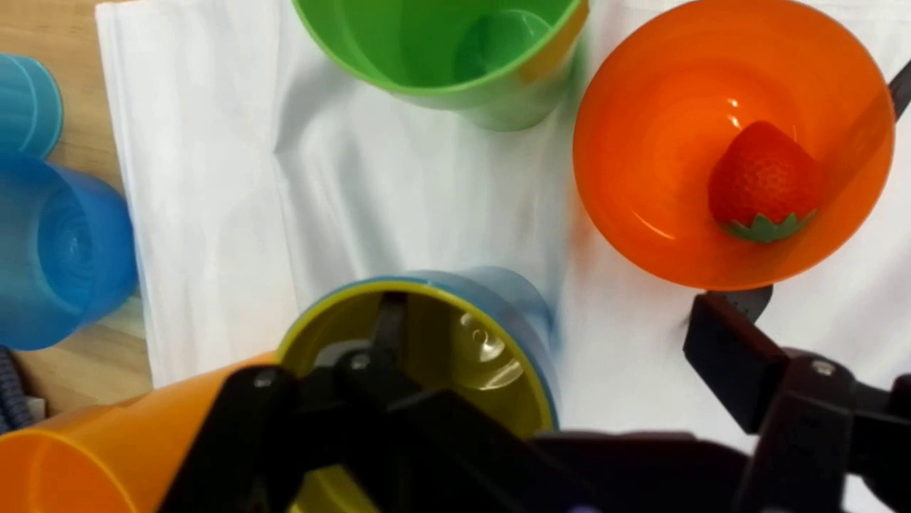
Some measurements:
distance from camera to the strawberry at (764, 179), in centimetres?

21 cm

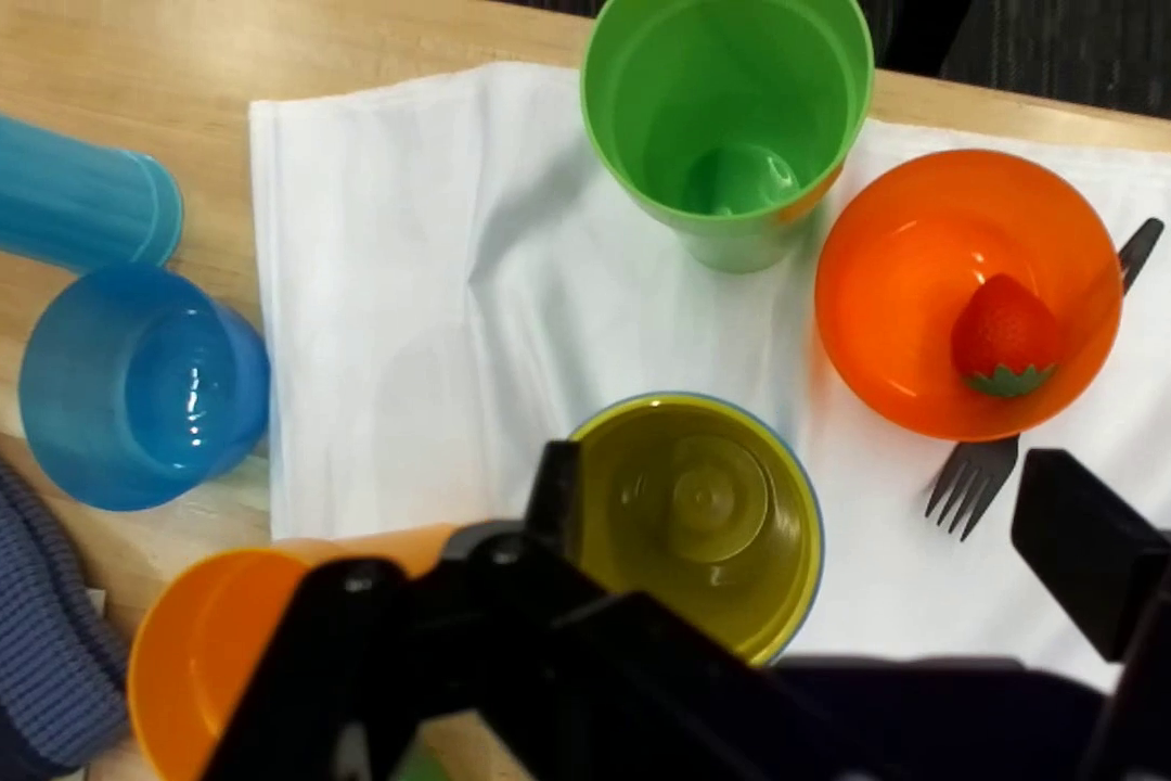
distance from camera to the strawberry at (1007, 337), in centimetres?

32 cm

